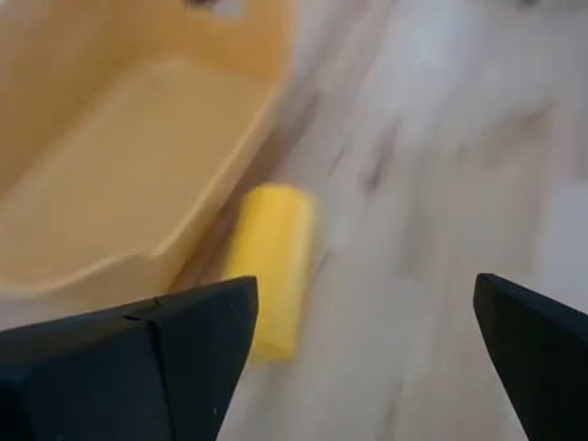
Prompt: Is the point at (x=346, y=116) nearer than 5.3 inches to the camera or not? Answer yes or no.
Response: no

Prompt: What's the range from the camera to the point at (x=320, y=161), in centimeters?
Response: 19.7 centimeters

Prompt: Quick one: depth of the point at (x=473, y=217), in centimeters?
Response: 17.9 centimeters

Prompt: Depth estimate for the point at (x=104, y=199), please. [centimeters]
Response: 18.4 centimeters

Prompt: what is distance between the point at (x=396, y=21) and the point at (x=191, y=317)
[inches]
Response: 9.6 inches

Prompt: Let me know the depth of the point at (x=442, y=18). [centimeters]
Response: 25.3 centimeters

